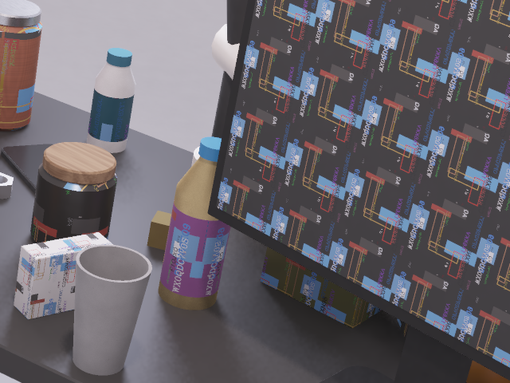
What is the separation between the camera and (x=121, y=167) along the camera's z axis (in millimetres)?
1662

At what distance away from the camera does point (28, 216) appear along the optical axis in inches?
59.19

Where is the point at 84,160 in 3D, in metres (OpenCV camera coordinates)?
(-0.178, -0.032, 1.422)

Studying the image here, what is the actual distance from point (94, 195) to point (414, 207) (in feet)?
1.303

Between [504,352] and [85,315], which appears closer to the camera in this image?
[504,352]

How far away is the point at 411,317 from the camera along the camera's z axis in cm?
117.8

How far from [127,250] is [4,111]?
486 millimetres

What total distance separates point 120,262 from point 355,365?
0.261 m

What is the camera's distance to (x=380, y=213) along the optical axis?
1174 millimetres

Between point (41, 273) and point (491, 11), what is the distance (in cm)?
50.0

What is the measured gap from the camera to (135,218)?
154.8 cm

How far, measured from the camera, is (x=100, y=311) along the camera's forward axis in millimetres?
1214

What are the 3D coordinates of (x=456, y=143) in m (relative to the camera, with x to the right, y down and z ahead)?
(0.163, -0.039, 1.110)

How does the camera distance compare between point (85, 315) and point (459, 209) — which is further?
point (85, 315)

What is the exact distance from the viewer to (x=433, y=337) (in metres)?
1.168

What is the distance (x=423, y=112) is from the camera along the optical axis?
1.124m

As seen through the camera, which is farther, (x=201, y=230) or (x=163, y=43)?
(x=163, y=43)

